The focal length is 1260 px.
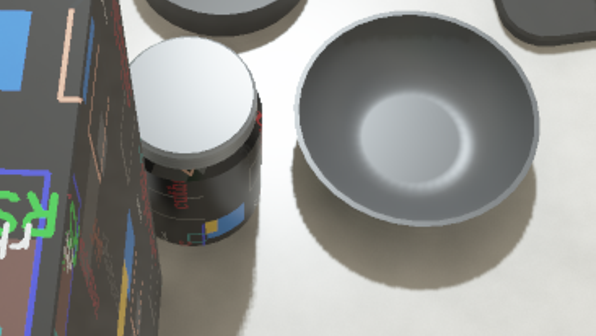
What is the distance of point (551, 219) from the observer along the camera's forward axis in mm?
694

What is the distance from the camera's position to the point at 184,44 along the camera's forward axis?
0.61 m

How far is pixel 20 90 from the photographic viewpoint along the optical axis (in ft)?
1.17

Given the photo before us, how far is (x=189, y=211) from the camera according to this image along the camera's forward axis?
0.63 meters

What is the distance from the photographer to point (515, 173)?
0.67 m

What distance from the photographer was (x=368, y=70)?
720 mm

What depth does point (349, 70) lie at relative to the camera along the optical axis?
71.5 cm

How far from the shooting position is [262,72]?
0.73 metres

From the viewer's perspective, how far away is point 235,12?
2.355ft
